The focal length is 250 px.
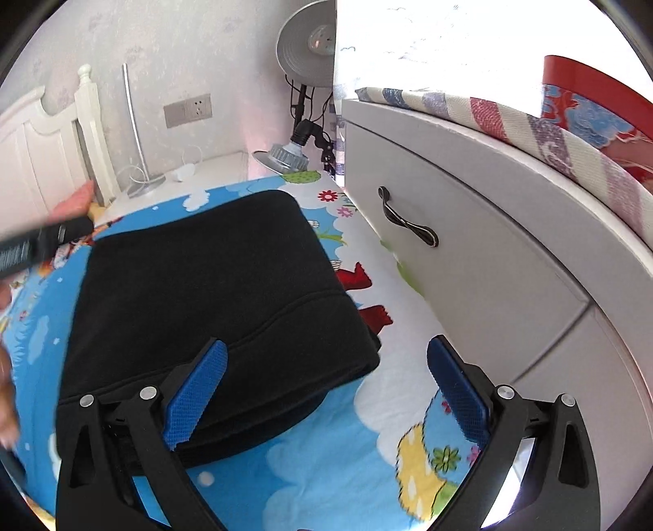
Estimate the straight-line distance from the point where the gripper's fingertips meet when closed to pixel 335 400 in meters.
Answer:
0.087

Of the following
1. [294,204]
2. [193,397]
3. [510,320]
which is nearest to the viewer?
[193,397]

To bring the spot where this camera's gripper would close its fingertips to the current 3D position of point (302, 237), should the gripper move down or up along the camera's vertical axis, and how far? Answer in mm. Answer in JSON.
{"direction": "up", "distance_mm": 66}

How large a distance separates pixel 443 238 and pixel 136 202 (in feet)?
2.537

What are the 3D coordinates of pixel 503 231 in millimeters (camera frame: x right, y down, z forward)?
(120, -27, 142)

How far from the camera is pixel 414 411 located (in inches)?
6.83

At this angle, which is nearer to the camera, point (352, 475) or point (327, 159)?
point (352, 475)

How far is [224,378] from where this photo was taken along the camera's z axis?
0.125 m

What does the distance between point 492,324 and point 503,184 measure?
0.353ft

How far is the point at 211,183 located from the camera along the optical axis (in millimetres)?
588

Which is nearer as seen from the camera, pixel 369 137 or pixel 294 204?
pixel 294 204

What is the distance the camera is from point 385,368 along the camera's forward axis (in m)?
0.204

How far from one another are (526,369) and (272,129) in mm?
922

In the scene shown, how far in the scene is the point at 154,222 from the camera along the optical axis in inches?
15.43

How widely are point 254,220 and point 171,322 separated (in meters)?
0.122

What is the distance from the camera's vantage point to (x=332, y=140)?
0.677m

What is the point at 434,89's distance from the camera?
24.3 cm

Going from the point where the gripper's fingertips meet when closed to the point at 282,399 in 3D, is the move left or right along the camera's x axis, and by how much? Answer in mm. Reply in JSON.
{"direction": "left", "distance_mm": 26}

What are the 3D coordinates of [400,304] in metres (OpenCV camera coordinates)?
(0.075, 0.035, 0.255)

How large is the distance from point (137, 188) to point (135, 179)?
0.560ft

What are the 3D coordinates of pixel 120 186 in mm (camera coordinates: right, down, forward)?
(-792, -322, 676)

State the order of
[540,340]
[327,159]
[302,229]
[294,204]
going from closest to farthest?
[540,340] → [302,229] → [294,204] → [327,159]

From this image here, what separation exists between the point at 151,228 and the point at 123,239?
0.042 m

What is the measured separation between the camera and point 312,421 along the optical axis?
0.171 m

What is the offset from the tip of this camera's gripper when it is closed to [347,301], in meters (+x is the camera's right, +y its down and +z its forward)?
(0.011, -0.017, 0.031)

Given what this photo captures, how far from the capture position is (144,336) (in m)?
0.148
